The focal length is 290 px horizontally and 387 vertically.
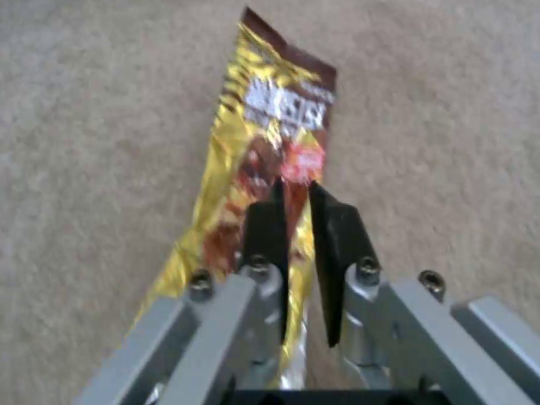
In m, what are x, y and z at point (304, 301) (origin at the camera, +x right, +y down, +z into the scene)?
(0.018, 0.039, 0.151)

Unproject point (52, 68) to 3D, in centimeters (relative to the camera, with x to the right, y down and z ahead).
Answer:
(-15.0, -7.0, 20.1)

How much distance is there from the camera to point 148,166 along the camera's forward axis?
177 millimetres

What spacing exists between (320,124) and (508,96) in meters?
0.175

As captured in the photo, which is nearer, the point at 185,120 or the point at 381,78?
the point at 185,120

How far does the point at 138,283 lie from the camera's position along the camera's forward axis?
148 millimetres

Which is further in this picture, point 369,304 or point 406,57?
point 406,57

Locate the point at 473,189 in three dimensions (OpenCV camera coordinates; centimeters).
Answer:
(14.1, -0.7, 19.7)

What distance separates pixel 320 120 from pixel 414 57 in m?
0.114

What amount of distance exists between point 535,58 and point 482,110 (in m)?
0.100

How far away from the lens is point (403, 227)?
0.179 m

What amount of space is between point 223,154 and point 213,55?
0.086 m

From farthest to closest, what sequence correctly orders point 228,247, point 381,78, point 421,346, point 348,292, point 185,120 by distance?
point 381,78 → point 185,120 → point 228,247 → point 348,292 → point 421,346

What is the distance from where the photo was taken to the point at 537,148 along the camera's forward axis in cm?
22.1

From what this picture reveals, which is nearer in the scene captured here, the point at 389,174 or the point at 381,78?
the point at 389,174

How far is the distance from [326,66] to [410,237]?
0.111m

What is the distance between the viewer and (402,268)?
0.168 metres

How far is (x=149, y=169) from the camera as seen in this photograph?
17.6 cm

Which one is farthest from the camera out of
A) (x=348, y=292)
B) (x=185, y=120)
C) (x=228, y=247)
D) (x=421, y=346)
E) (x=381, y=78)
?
(x=381, y=78)

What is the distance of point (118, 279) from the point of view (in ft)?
0.486

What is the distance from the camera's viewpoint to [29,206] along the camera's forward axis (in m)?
0.160

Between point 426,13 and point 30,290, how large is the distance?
13.71 inches

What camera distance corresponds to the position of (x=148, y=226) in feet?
0.526
